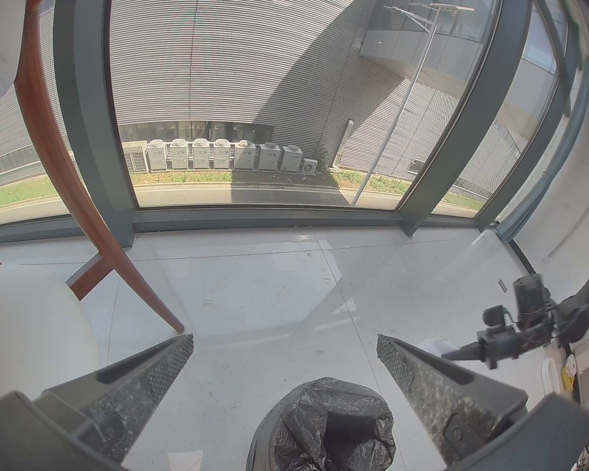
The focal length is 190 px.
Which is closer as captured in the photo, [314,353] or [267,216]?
[314,353]

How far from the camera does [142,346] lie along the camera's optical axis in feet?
1.324

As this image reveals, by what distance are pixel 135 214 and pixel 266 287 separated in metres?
0.602

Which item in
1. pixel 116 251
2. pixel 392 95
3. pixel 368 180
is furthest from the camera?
pixel 368 180

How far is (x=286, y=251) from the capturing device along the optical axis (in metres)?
0.799

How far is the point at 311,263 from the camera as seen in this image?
789 mm

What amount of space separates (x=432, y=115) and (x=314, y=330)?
1071 mm

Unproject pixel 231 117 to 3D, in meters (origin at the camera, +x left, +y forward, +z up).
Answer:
(0.199, 0.562, 0.390)

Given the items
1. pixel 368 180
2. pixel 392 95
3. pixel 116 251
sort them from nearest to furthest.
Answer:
pixel 116 251 → pixel 392 95 → pixel 368 180

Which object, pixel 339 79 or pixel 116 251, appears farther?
pixel 339 79

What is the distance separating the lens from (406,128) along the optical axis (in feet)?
2.512

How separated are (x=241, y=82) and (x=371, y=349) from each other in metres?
0.965

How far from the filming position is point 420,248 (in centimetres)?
109.4

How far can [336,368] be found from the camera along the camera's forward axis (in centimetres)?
52.6

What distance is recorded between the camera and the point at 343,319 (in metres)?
0.653

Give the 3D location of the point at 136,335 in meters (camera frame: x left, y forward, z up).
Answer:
(0.453, 0.415, -0.287)

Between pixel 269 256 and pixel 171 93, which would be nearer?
pixel 171 93

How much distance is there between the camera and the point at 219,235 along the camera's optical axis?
75.8 cm

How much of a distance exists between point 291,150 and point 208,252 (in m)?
0.502

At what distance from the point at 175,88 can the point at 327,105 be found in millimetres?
504

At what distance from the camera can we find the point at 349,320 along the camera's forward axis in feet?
2.152

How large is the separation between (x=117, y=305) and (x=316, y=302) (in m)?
0.676

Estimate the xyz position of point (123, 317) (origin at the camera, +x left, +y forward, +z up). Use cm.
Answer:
(51.7, 43.0, -24.8)
